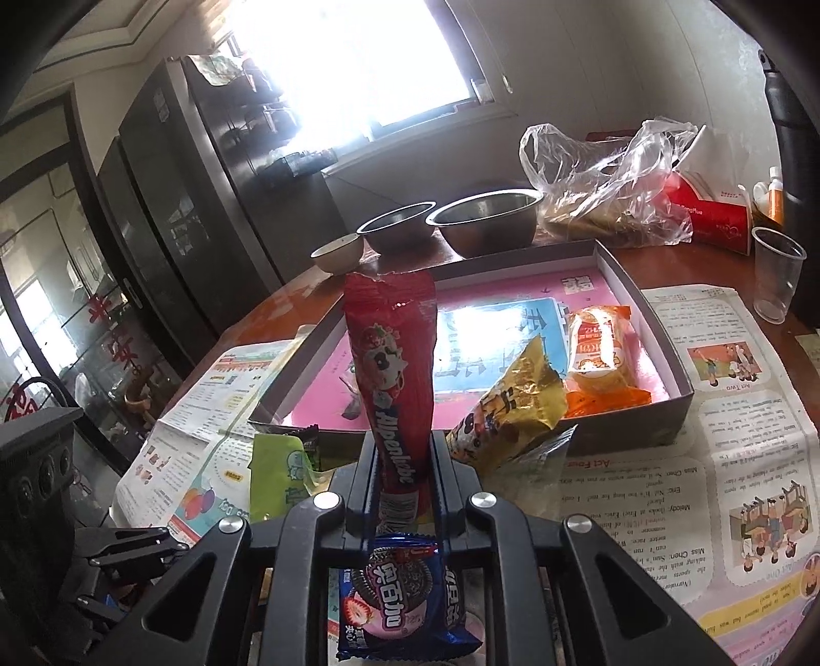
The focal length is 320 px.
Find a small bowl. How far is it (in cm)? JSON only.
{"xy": [337, 257], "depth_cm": 56.5}
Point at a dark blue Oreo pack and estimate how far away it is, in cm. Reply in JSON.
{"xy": [400, 606], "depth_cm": 10.3}
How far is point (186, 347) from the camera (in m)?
1.41
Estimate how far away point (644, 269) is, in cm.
26.5
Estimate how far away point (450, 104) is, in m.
1.01
